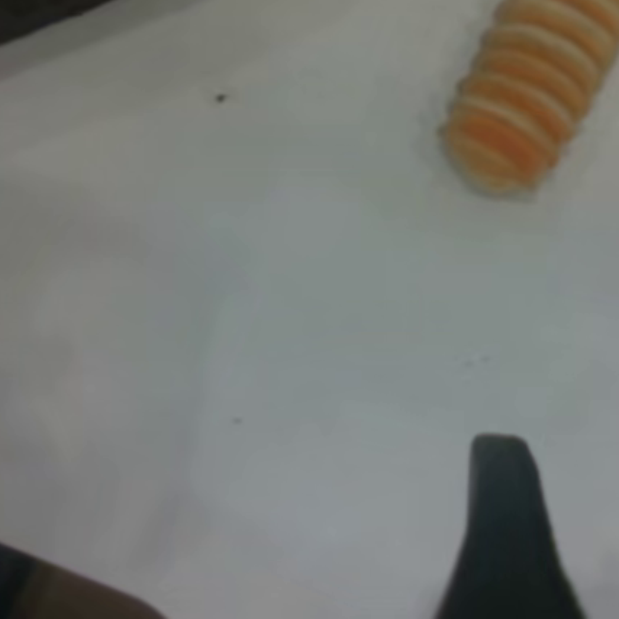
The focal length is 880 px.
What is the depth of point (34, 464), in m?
0.412
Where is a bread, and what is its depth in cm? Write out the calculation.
Location: (553, 42)
Endpoints: (486, 36), (596, 91)
Size in pixels = √((596 - 486)² + (91 - 36)²) = 123 px
Real size ≈ 6.1 cm
Depth = focal length × real size / size in pixels = 880 × 6.1 / 123 = 43.6 cm
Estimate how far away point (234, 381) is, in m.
0.421
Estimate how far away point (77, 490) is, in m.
0.407
